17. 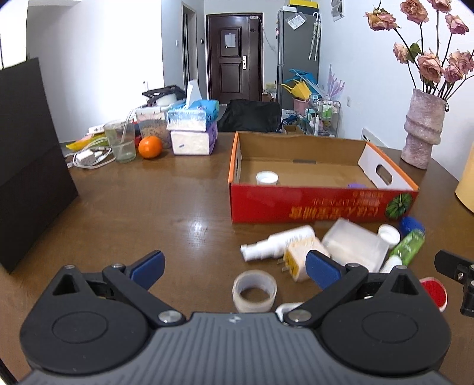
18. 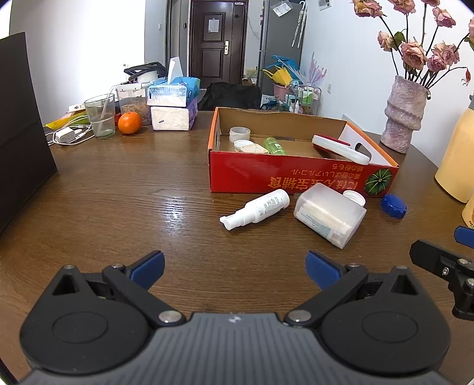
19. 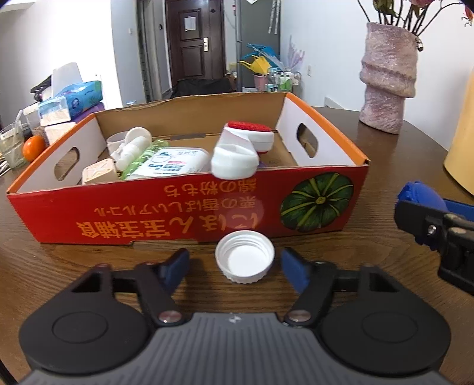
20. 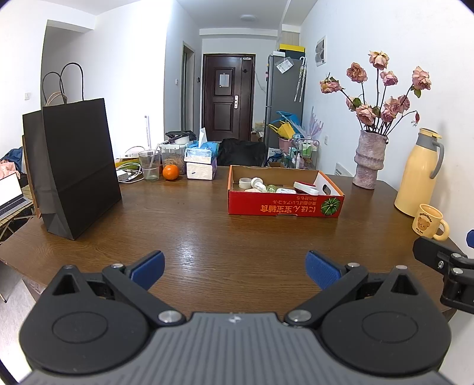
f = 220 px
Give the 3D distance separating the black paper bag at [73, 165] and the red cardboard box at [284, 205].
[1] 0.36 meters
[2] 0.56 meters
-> [2]
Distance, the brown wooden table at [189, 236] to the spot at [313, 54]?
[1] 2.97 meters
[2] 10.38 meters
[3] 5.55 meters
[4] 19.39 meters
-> [1]
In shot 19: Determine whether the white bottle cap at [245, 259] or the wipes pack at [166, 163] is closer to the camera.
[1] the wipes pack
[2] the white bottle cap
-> [2]
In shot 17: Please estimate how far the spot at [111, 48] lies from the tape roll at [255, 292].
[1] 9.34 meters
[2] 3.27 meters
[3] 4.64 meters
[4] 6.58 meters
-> [2]
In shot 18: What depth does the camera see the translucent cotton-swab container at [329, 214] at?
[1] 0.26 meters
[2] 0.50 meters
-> [1]
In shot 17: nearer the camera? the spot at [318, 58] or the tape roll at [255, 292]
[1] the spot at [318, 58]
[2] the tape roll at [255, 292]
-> [2]
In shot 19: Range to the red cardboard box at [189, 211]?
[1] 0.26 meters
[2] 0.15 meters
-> [2]
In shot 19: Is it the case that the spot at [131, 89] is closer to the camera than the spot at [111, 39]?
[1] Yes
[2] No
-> [2]
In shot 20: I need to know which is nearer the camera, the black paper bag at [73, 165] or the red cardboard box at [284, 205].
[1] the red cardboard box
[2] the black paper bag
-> [2]
